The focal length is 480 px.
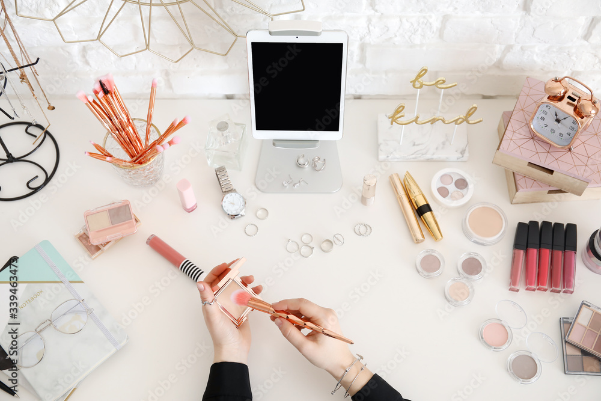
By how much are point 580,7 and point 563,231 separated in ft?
1.61

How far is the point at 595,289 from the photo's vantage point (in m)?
0.99

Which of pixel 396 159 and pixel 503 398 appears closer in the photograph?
pixel 503 398

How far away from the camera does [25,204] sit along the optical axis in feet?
3.67

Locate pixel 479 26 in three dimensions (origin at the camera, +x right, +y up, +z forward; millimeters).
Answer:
(414, 402, 1102)

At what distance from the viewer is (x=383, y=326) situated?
3.18ft

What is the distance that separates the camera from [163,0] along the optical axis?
3.40 feet

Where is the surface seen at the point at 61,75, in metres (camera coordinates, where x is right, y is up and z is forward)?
(-0.63, 0.33, 1.25)

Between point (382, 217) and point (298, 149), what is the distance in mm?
269

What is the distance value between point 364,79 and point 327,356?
0.71 metres

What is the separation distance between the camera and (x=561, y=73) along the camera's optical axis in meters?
1.20

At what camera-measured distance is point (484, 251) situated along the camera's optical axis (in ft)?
3.44

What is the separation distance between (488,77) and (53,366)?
3.92ft

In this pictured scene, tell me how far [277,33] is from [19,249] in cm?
74

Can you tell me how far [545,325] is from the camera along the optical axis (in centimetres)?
96

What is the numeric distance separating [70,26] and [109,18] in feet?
0.33

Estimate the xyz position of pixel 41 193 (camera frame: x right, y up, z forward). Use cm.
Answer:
(-62, 2, 114)

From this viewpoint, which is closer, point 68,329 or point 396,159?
point 68,329

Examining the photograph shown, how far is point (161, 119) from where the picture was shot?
1256 mm

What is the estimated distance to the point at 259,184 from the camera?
1141 mm

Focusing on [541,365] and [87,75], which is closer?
[541,365]
